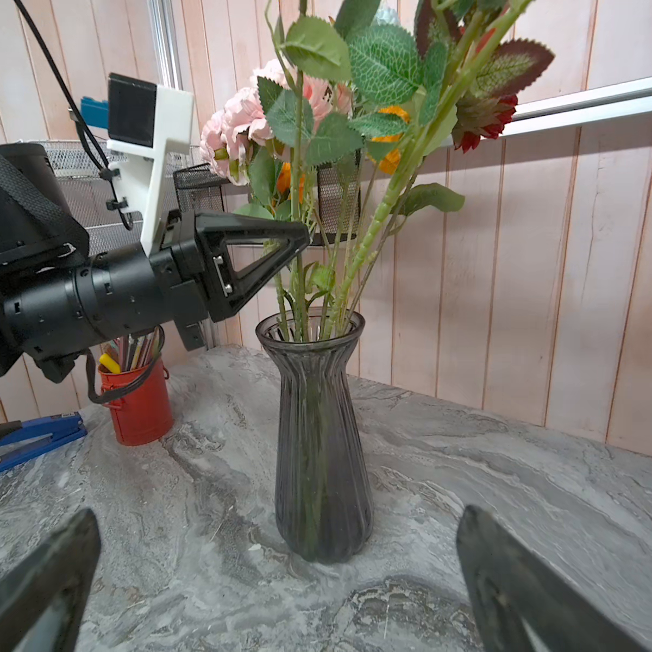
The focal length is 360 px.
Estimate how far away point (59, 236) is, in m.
0.23
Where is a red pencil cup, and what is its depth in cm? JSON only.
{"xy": [140, 413], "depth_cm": 56.6}
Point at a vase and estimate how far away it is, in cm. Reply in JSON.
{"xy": [321, 499], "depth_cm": 33.8}
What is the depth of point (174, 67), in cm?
77.7
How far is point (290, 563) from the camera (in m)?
0.36
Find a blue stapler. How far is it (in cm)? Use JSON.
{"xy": [57, 428], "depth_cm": 59.5}
